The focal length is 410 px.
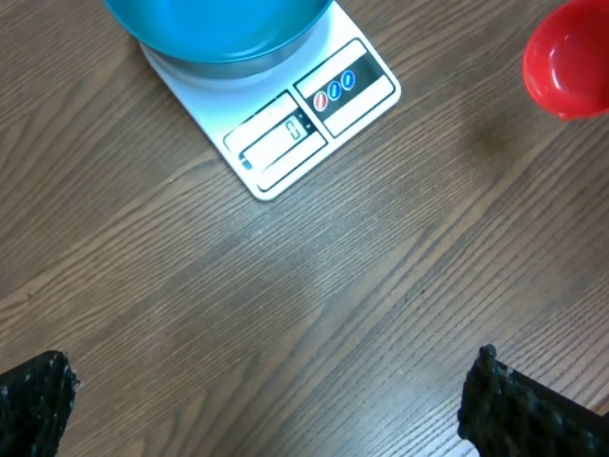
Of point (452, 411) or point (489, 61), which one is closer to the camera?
point (452, 411)

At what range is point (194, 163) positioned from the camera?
1.135 ft

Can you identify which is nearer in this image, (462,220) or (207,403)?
(207,403)

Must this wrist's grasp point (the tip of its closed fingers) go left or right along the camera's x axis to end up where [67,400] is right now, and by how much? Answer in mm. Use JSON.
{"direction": "left", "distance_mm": 46}

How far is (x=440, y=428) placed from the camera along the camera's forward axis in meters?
0.34

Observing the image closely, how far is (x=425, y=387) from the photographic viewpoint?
34.4 cm

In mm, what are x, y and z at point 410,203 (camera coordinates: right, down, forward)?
(88, -21, 355)

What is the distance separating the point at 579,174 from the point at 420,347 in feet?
0.66

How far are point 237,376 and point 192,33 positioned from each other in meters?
0.28

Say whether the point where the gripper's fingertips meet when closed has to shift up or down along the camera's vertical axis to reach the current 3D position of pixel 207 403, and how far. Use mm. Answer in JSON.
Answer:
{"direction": "down", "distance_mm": 109}

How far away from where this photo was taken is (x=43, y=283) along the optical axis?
0.33 metres

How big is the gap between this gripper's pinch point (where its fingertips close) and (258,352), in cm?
25.3

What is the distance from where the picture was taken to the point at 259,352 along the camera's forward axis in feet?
1.10

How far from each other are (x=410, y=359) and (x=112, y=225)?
0.894 feet

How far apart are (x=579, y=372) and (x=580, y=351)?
1.8 cm

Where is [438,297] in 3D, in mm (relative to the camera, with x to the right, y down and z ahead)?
(110, 57, 350)

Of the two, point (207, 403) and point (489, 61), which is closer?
point (207, 403)

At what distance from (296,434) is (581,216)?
0.986 ft

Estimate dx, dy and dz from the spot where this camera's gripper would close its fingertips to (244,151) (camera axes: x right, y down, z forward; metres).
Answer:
(-0.041, -0.096, 0.235)

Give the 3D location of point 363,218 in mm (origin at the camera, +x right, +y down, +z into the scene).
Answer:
(49, -8, 352)

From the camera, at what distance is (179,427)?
327 millimetres

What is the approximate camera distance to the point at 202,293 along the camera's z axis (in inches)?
13.28

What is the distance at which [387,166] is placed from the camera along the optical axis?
1.170 feet

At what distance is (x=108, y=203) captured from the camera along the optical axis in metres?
0.34

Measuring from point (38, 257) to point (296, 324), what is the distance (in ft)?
0.74
